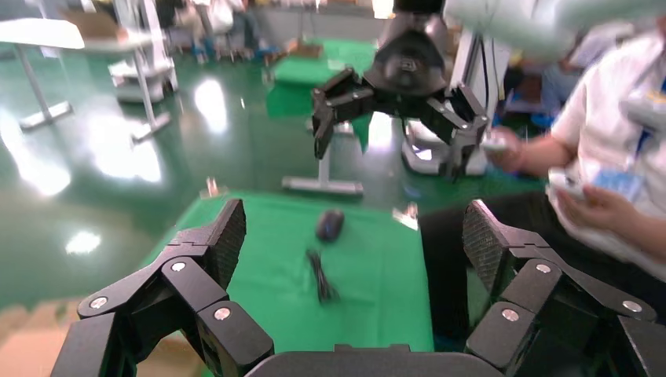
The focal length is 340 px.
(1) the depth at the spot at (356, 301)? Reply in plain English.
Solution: Its depth is about 0.631m.
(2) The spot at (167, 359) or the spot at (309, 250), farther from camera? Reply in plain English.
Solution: I'd go with the spot at (309, 250).
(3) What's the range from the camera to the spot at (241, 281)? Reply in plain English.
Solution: Around 0.650m.
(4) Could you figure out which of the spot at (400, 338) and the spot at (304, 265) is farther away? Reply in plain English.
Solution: the spot at (304, 265)
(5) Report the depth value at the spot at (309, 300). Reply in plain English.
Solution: Around 0.629m.
